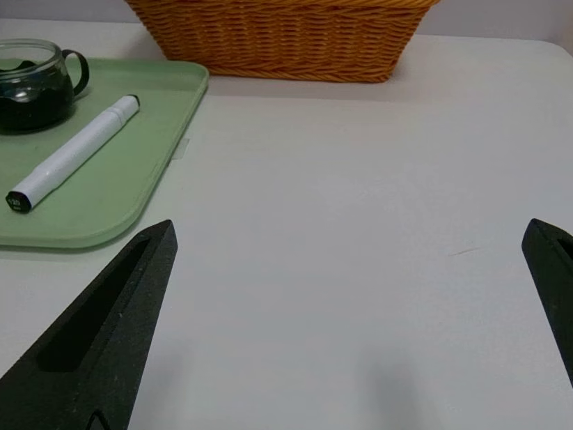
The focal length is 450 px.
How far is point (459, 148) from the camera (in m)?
0.36
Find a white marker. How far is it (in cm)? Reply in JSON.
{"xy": [53, 171], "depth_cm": 29.3}
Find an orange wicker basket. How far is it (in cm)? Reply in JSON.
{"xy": [335, 40], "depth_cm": 41.0}
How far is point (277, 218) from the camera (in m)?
0.28
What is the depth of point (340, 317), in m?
0.23
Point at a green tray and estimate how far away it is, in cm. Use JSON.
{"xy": [90, 210], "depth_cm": 28.4}
